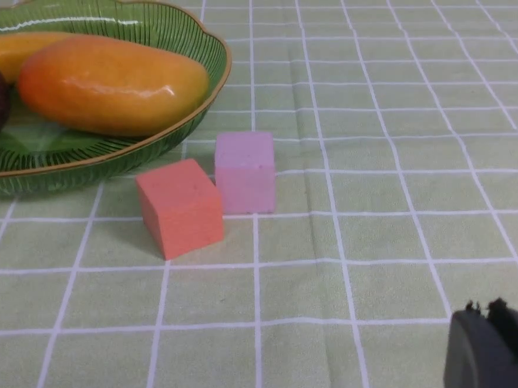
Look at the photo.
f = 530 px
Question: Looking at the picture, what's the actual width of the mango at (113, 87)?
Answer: 0.063 m

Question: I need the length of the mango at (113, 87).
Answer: 0.119 m

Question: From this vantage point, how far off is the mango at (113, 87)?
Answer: 0.334 m

